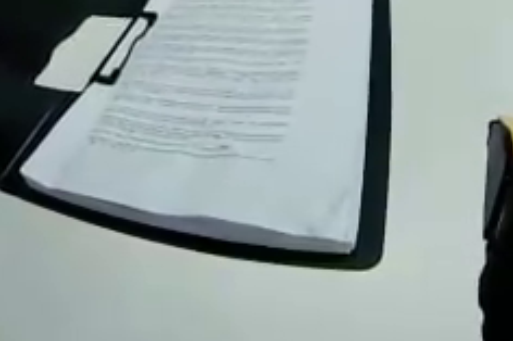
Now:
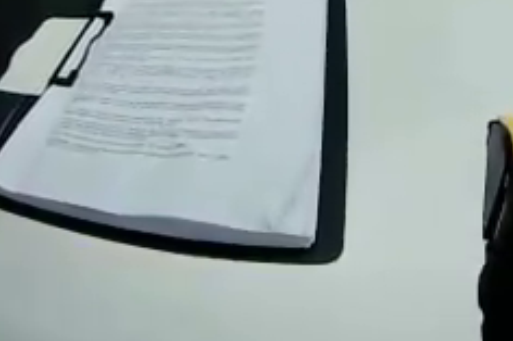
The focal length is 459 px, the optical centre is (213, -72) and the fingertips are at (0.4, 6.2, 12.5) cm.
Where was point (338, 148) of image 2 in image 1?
[380, 155]
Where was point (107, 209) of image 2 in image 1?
[147, 208]
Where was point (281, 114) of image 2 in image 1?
[326, 119]
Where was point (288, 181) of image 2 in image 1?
[331, 186]
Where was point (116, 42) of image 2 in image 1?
[159, 42]
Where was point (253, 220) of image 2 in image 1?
[295, 224]
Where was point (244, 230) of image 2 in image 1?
[286, 234]
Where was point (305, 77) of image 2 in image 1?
[350, 83]
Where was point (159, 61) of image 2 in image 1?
[203, 63]
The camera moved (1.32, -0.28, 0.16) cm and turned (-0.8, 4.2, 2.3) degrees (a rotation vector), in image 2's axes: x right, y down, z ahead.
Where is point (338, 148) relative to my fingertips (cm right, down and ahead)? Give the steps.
Match in image 1: (380, 155)
Lens distortion: too large to triangulate
Depth by eye ≈ 24.9 cm
Right of the camera ≈ 7.6 cm
Down from the camera ≈ 13.4 cm
From the fingertips = (right, down, depth) - fingertips = (7.6, 13.4, 24.9) - (0.4, 6.2, 12.5) = (7.2, 7.2, 12.4) cm
Between the fingers? no
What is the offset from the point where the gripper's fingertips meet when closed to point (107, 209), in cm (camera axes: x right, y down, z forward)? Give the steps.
Match in image 1: (147, 208)
Lens distortion: too large to triangulate
Depth by eye ≈ 22.5 cm
Right of the camera ≈ -6.1 cm
Down from the camera ≈ 16.3 cm
From the fingertips = (right, down, depth) - fingertips = (-6.1, 16.3, 22.5) - (0.4, 6.2, 12.5) = (-6.5, 10.1, 10.0) cm
Between the fingers? no
